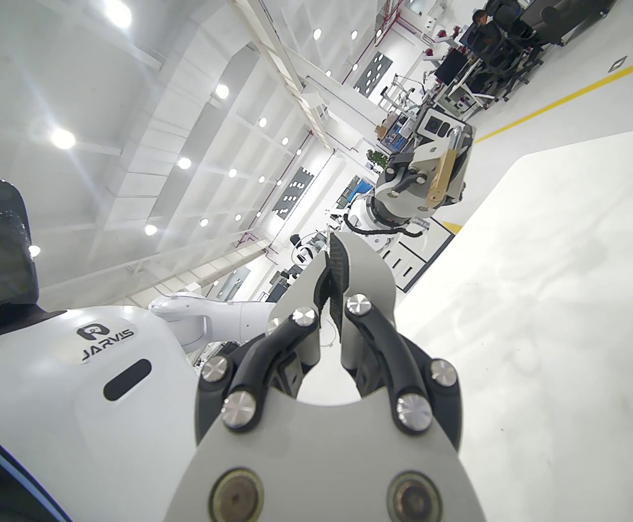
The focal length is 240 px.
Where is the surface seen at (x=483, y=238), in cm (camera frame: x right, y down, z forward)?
(39.0, -2.5, 56.6)

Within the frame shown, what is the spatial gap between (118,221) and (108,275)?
113.6 centimetres

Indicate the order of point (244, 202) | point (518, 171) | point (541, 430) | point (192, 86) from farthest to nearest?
point (244, 202), point (192, 86), point (518, 171), point (541, 430)

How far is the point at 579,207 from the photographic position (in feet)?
1.178

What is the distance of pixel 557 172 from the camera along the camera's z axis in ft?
1.499

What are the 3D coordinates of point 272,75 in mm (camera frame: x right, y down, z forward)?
(-1039, -3578, 4722)

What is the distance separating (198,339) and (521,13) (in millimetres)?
5512

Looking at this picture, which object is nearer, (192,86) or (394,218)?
(394,218)

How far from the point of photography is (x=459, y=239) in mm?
667

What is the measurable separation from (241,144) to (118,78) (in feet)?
8.645

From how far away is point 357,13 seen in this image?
541.1cm

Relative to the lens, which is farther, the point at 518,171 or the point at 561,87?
the point at 561,87

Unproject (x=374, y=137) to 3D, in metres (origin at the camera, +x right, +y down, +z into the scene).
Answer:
(1.160, -2.477, 5.220)

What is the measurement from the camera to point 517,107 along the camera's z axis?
2.990m

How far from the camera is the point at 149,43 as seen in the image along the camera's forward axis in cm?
250.9

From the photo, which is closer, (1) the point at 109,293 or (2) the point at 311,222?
(1) the point at 109,293

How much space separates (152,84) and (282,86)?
3.071m

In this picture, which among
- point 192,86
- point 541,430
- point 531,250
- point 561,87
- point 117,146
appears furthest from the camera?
point 192,86

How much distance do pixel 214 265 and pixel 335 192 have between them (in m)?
4.031

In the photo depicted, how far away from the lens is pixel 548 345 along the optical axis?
0.282 m

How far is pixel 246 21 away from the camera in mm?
3378

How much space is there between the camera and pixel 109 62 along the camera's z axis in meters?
2.335

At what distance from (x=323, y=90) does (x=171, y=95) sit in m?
3.295
